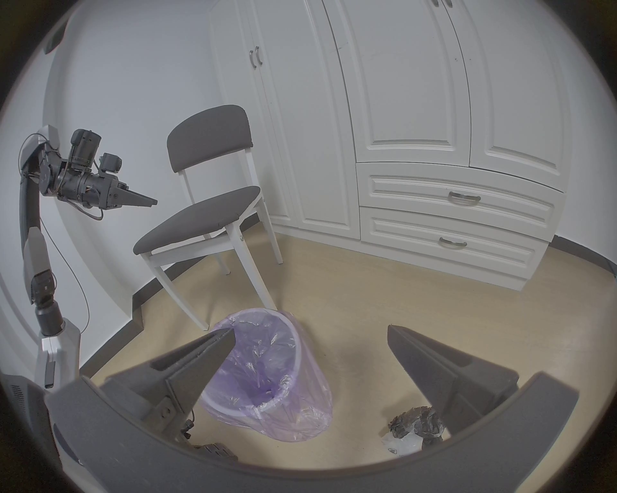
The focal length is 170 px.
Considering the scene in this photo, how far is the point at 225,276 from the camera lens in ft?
2.94

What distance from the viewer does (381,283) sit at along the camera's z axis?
0.65 m

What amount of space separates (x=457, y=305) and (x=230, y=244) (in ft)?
2.57

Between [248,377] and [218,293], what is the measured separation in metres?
0.58

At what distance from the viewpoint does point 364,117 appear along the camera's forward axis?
0.48m

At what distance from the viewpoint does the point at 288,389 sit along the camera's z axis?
0.21m

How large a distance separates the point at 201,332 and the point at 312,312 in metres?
0.50

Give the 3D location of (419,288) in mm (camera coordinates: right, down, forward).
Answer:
(445, 167, 581)

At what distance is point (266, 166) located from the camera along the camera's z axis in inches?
35.02

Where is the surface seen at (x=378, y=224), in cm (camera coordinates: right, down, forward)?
(30.5, -9.6, 69.0)

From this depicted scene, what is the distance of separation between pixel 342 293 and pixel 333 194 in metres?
0.44

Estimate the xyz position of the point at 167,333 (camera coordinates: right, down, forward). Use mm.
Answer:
(-681, 417, 596)

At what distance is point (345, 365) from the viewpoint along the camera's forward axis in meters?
0.42

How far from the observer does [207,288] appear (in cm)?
83.5

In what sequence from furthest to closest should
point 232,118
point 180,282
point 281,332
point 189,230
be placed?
point 180,282, point 232,118, point 189,230, point 281,332

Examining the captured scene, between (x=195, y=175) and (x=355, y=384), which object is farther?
(x=195, y=175)

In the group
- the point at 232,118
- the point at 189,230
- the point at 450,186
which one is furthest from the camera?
the point at 232,118

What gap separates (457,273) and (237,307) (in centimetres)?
97.6

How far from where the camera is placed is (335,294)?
66.1 centimetres

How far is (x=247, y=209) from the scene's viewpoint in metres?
0.46

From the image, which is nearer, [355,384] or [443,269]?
[355,384]

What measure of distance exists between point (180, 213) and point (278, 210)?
0.60 meters

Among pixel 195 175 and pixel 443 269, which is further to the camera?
pixel 195 175
